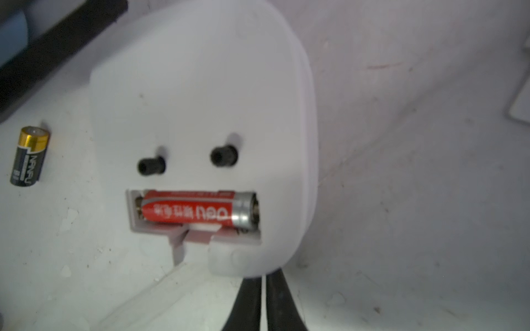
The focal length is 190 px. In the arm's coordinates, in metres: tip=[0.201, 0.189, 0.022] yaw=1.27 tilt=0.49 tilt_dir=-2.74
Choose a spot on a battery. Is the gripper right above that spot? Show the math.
Battery: pixel (229, 208)
Spot straight below the gripper: (268, 257)
Gap right in the picture ≈ -0.003 m
Gap up in the picture ≈ 0.038 m
Picture right, in the arm's axes = (cos(yaw), sin(yaw)) = (cos(1.27), sin(1.27)) = (0.296, 0.955)
Picture up, in the arm's axes = (-sin(yaw), cos(yaw)) = (-0.955, 0.296)
Move = gap right × picture right + gap up × picture up = -0.003 × (0.296, 0.955) + 0.038 × (-0.955, 0.296) = (-0.037, 0.008) m
Target = tip + move = (0.201, 0.189) + (-0.037, 0.008) = (0.164, 0.197) m
Distance to move = √((-0.037)² + 0.008²) = 0.038 m
Lined up (within 0.02 m)? 0.038 ≥ 0.02, so no
